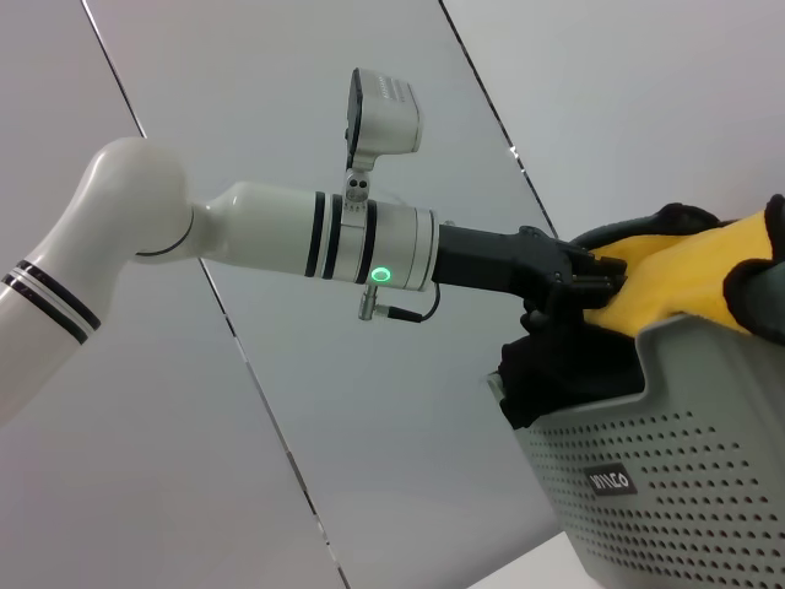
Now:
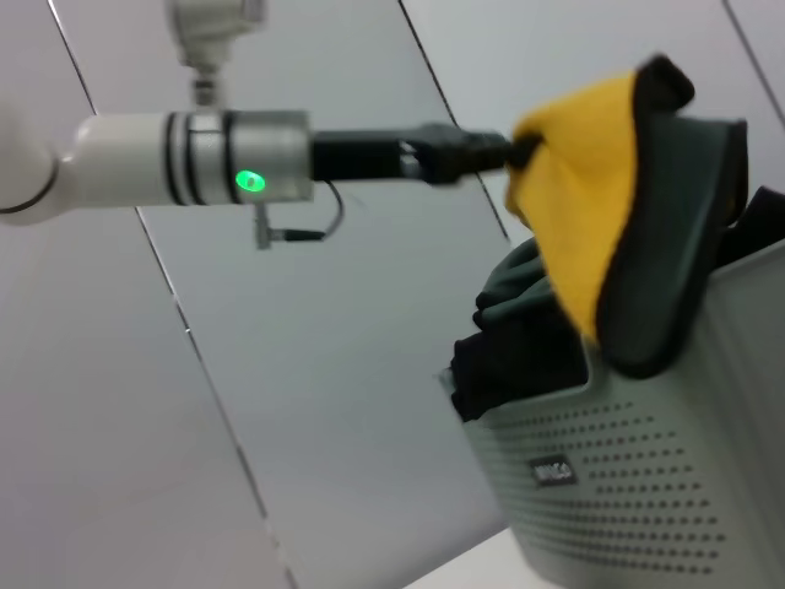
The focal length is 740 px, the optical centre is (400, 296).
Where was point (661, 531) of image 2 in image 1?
[726, 544]
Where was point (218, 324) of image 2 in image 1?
[265, 331]
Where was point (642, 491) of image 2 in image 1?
[704, 502]
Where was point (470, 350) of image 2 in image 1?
[518, 355]
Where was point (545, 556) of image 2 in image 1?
[603, 564]
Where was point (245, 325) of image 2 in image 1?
[291, 332]
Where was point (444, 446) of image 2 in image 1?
[495, 447]
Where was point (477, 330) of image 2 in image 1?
[524, 335]
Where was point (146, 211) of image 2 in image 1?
hidden
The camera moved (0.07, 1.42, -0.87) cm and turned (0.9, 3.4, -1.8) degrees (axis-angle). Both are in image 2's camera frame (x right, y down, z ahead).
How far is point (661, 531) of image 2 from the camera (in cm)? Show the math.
Same point in image 1: (726, 544)
Lens distortion: small
With the camera's turn undone = (726, 544) rotated by (-0.9, -3.4, 1.8) degrees = (669, 560)
Disparity in y = 560 - 531 = 29 px
Pixels from centre = 560 - 296 = 264 px
Depth = (focal length * move down - pixels from centre * move ahead) / disparity = (740 * 1.42 - 264 * (-0.87)) / 29 = (1050.8 - (-229.68)) / 29 = 1280.48 / 29 = 44.2 cm
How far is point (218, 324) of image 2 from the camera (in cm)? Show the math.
Same point in image 1: (265, 331)
Lens distortion: small
With the camera's turn undone = (265, 331) rotated by (-0.9, -3.4, 1.8) degrees = (218, 338)
Disparity in y = 338 - 324 = 14 px
Pixels from centre = 338 - 296 = 42 px
Depth = (focal length * move down - pixels from centre * move ahead) / disparity = (740 * 1.42 - 42 * (-0.87)) / 14 = (1050.8 - (-36.54)) / 14 = 1087.34 / 14 = 77.7 cm
